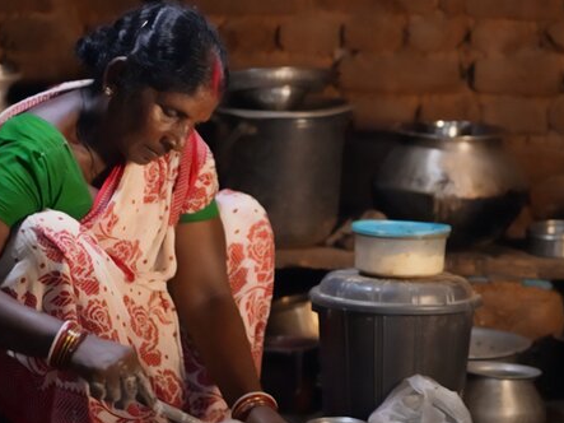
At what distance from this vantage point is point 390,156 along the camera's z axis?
502 centimetres

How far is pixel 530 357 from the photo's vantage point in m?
4.84

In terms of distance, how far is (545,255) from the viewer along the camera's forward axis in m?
5.00

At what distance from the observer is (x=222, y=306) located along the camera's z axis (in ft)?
12.5

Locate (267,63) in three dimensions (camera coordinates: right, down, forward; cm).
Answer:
(-5, -53, 545)

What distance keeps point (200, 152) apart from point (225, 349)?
502 mm

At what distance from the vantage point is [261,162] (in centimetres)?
496

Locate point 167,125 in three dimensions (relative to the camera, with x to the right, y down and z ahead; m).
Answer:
(-0.26, -0.19, 3.44)

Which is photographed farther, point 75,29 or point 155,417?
point 75,29

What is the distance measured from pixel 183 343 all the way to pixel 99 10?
199 centimetres

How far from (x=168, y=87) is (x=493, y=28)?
2268 millimetres

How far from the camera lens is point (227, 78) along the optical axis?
3.54 m

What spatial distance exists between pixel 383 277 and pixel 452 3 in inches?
65.4

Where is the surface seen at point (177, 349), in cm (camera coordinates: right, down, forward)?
(-26, 34, 379)

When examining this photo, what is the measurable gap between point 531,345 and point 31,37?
199 cm

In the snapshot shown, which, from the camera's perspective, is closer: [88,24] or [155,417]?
[155,417]

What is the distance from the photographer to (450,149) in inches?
193

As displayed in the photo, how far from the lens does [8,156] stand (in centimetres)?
346

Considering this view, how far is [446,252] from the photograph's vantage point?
501cm

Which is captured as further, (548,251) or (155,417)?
(548,251)

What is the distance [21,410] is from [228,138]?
1.51 metres
